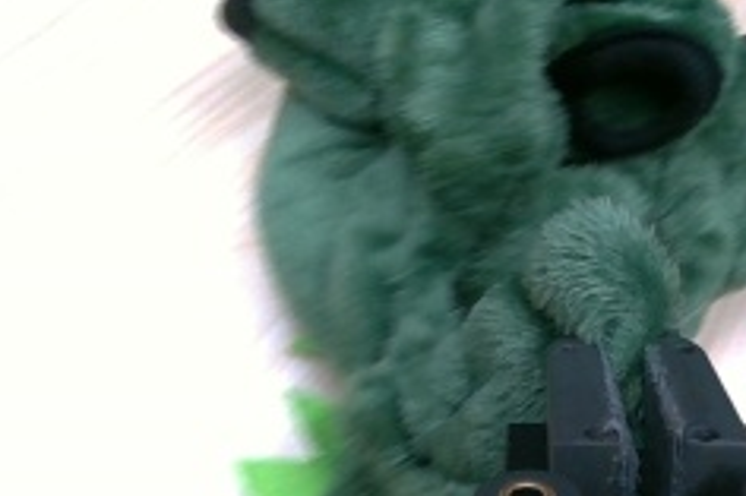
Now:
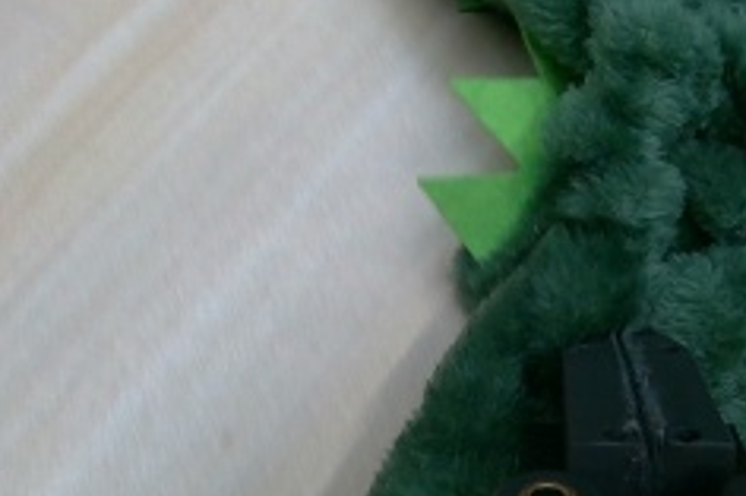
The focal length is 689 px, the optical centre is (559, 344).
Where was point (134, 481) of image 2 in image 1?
out of view
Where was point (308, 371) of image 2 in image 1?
out of view
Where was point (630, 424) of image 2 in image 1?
on the gripper
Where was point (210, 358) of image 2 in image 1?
out of view
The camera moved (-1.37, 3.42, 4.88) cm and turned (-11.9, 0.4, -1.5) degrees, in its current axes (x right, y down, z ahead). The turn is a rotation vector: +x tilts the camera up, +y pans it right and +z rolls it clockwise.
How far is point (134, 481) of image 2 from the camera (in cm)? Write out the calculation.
In image 1: out of view, so can't triangulate
Depth ≈ 9.9 cm
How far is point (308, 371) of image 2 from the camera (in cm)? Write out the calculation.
In image 1: out of view, so can't triangulate
Depth ≈ 10.9 cm
